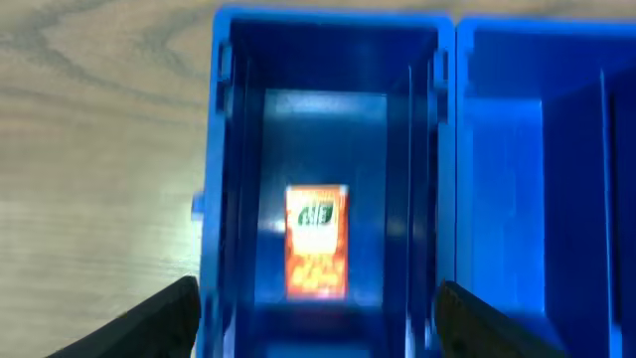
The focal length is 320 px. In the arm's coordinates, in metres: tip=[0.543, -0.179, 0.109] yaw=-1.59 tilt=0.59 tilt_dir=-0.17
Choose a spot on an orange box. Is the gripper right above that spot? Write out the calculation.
Orange box: at (316, 203)
Going straight down, the gripper lands at: (304, 256)
Offset right in the image ≈ 0.004 m
Offset up in the image ≈ 0.033 m
Image right, in the arm's axes = (cos(yaw), sin(yaw)) = (cos(-1.59), sin(-1.59)) = (-0.019, -1.000)
Image up, in the arm's axes = (-sin(yaw), cos(yaw)) = (1.000, -0.019)
Move = offset right * image right + offset up * image up = 0.004 * (-0.019, -1.000) + 0.033 * (1.000, -0.019) = (0.033, -0.005) m
Target = tip + move = (0.543, -0.179) + (0.033, -0.005) = (0.576, -0.184) m
Distance to move = sqrt(0.033^2 + (-0.005)^2) = 0.033 m
Lined up (within 0.02 m)? 0.033 >= 0.02, so no
